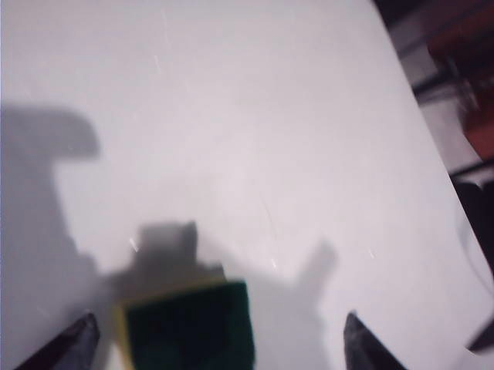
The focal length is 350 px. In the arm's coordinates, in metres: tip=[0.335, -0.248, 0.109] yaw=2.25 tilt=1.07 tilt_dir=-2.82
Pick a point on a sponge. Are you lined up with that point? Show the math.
Sponge: at (189, 331)
Spot straight below the gripper: (129, 337)
Gap right in the picture ~ 0.029 m
Gap up in the picture ~ 0.004 m
Picture right, in the arm's axes = (cos(yaw), sin(yaw)) = (cos(2.25), sin(2.25)) = (-0.628, 0.778)
Picture up, in the arm's axes = (-sin(yaw), cos(yaw)) = (-0.778, -0.628)
Move = gap right * picture right + gap up * picture up = 0.029 * (-0.628, 0.778) + 0.004 * (-0.778, -0.628) = (-0.021, 0.020) m
Target = tip + move = (0.335, -0.248) + (-0.021, 0.020) = (0.314, -0.228) m
Length of the move = sqrt((-0.021)**2 + 0.020**2) = 0.029 m
Lined up (within 0.02 m)? 0.029 >= 0.02, so no
